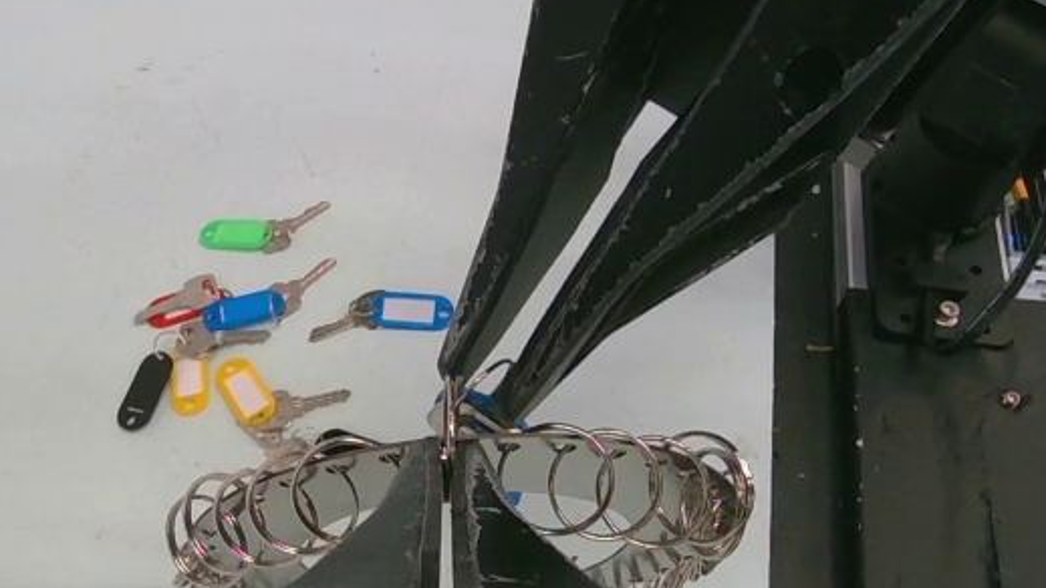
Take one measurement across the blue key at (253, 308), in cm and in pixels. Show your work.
Real size ≈ 5.0 cm
Edges: (202, 319), (285, 302)
Size in pixels = √((285 − 202)² + (319 − 302)²) = 85 px
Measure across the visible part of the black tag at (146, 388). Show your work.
Real size ≈ 4.9 cm
Edges: (126, 430), (165, 352)
Size in pixels = √((165 − 126)² + (430 − 352)²) = 87 px
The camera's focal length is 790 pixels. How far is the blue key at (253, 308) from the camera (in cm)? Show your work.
Distance = focal length × real size / size in pixels = 790 × 5.0 / 85 = 46.5 cm
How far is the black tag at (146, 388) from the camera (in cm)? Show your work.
Distance = focal length × real size / size in pixels = 790 × 4.9 / 87 = 44.5 cm
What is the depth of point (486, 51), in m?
0.578
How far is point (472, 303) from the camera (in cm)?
14.9
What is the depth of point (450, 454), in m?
0.141
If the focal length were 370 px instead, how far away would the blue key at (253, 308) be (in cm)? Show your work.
Distance = focal length × real size / size in pixels = 370 × 5.0 / 85 = 21.8 cm
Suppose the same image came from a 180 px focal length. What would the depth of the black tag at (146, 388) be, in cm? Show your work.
Distance = focal length × real size / size in pixels = 180 × 4.9 / 87 = 10.1 cm
